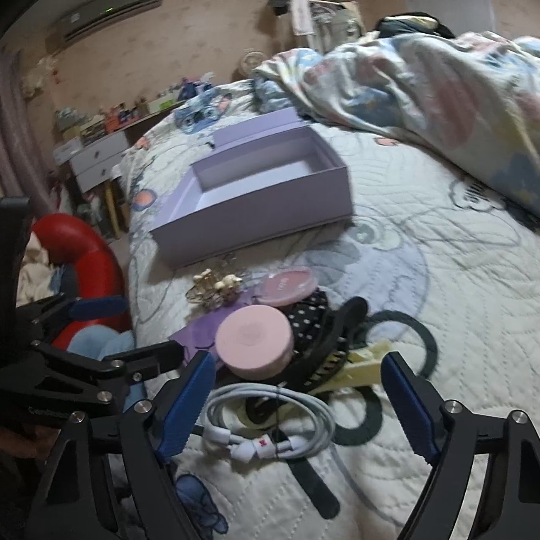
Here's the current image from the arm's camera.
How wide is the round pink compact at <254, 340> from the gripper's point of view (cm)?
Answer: About 4.8 centimeters, judging by the image.
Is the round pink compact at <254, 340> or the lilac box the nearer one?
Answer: Closer: the round pink compact
